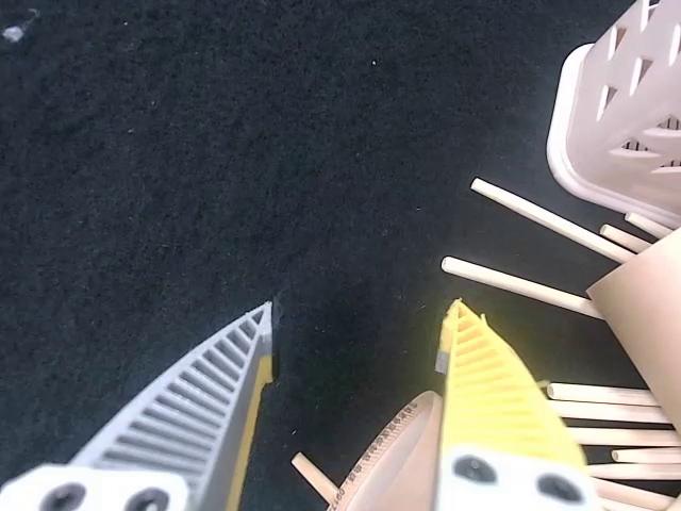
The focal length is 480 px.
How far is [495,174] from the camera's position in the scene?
19.2cm

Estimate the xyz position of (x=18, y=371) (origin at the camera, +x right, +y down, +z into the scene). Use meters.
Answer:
(-0.097, 0.038, 0.151)

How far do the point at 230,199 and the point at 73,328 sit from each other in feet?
0.217

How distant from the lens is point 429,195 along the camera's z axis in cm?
18.6

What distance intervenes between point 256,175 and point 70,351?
85mm

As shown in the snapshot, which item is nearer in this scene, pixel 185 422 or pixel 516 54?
pixel 185 422

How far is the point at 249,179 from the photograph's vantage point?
178 millimetres

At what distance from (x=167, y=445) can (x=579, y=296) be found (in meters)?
0.160

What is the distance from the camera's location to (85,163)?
17.1 cm

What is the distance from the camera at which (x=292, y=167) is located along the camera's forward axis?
181 millimetres

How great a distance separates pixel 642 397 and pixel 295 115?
16.4cm

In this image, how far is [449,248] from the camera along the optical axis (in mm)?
181

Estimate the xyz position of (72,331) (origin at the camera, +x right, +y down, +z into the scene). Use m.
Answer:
(-0.082, 0.027, 0.156)

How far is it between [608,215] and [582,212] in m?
0.011

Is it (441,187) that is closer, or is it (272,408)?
(272,408)

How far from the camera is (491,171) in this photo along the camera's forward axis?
192 millimetres

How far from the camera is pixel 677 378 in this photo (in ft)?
0.458

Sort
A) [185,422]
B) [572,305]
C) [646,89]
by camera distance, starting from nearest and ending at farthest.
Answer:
1. [185,422]
2. [646,89]
3. [572,305]

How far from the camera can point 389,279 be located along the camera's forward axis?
0.574 feet

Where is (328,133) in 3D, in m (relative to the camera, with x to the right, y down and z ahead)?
(0.000, -0.045, 0.187)

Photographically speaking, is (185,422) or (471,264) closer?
(185,422)

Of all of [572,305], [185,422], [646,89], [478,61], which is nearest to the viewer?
[185,422]

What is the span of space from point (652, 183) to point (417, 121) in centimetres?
8.9
